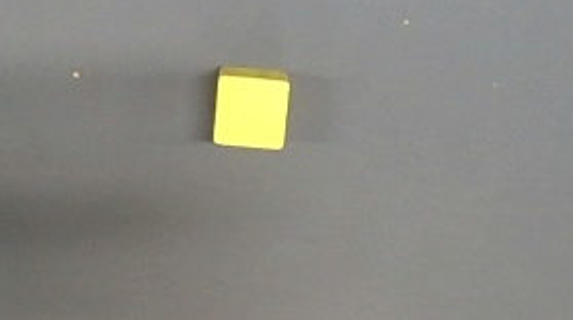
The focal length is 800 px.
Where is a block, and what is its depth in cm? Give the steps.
Pixel: (251, 105)
Edges: (248, 146), (255, 68)
Size in the image = sqrt((255 - 248)^2 + (146 - 68)^2) = 78 px
True size ≈ 5.4 cm
Depth = focal length * true size / size in the image = 800 * 5.4 / 78 = 55.4 cm
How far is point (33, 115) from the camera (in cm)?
61.0
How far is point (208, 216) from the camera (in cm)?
62.5
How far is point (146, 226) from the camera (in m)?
0.629
